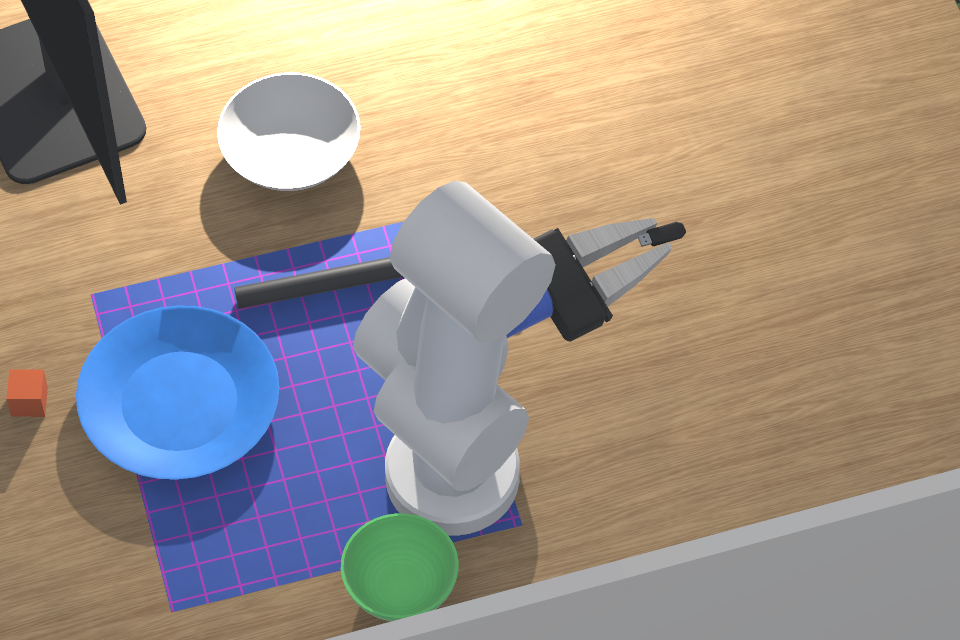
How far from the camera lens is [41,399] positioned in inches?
132.27

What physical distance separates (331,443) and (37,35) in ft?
2.150

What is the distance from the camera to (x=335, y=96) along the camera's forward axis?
3.571m

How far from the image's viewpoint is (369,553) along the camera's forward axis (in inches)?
129.12

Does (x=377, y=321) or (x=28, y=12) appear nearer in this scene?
(x=377, y=321)

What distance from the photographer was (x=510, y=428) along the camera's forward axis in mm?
3209

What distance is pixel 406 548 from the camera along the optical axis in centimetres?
328.8

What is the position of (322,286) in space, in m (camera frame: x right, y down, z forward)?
(-0.175, -0.037, 3.454)

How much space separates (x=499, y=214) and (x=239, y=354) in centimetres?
50.8

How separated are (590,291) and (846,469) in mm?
344

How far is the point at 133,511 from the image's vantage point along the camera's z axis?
3324 mm

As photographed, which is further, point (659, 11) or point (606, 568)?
point (659, 11)

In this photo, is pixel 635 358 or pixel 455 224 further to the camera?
pixel 635 358

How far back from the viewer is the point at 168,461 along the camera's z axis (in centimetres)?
334.5

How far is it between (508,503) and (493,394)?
0.181 meters

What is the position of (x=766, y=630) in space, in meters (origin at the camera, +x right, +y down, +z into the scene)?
(0.284, 0.308, 3.084)

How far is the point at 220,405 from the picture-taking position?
133.45 inches
